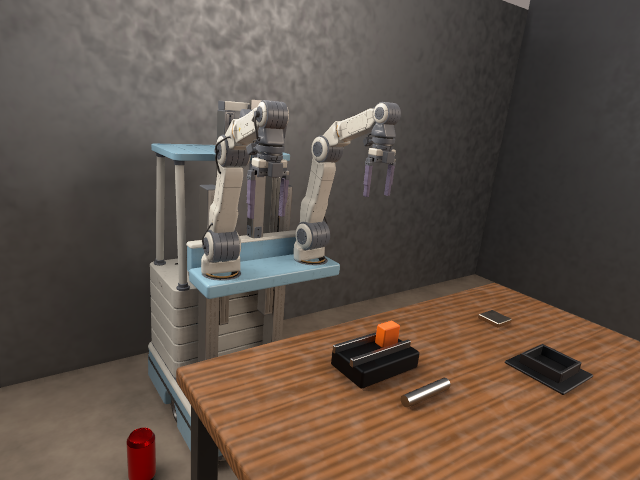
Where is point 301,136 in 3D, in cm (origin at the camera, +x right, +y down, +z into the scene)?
(-10.7, -60.0, 257.8)

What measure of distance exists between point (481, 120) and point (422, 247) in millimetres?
1100

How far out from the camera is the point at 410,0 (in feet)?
9.043

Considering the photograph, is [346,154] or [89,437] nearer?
[89,437]

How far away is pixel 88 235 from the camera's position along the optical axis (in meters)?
2.060

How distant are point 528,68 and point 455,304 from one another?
111.87 inches

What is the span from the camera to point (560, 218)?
3.408 m

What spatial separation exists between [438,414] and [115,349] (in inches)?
75.30

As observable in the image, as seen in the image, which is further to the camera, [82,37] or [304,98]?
[304,98]

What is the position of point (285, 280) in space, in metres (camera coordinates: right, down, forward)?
(-0.122, 0.144, 1.579)

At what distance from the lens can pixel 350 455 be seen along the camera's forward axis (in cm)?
77.2

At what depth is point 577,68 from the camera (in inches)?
126.13

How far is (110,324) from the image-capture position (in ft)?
7.348

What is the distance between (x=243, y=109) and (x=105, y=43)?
0.841 meters

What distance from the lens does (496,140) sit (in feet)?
12.103

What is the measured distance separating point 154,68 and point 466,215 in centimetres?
269.1

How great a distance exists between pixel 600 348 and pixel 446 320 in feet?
1.366

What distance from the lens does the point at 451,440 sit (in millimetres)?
830

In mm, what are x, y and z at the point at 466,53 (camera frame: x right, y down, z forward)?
(1048, -1335, 3183)

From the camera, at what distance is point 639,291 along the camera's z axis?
3.030m

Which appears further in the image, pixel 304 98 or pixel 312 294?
pixel 312 294

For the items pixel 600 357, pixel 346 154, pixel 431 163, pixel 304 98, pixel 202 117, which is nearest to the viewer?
pixel 600 357

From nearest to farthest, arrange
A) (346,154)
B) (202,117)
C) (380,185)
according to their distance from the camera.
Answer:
(202,117)
(346,154)
(380,185)
